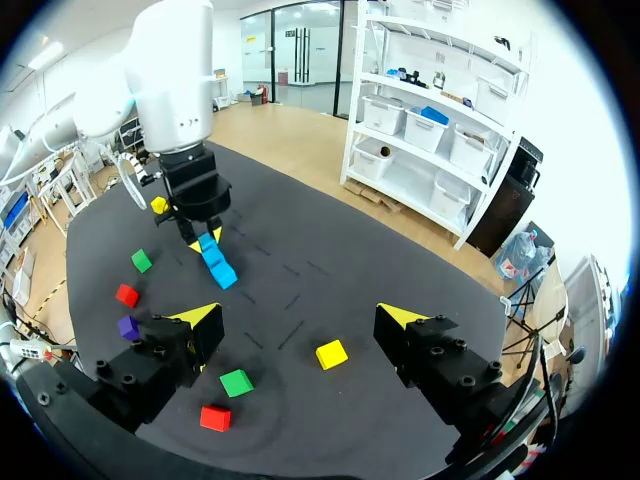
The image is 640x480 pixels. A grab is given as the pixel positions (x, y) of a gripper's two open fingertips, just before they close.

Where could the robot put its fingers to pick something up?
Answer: [[312, 364], [346, 349]]

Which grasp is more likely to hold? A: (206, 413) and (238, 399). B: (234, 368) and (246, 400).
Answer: B

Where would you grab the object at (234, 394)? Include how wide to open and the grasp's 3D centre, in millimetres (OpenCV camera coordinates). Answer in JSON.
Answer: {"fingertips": [[223, 390], [257, 376]], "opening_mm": 54, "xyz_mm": [-88, 200, 217]}

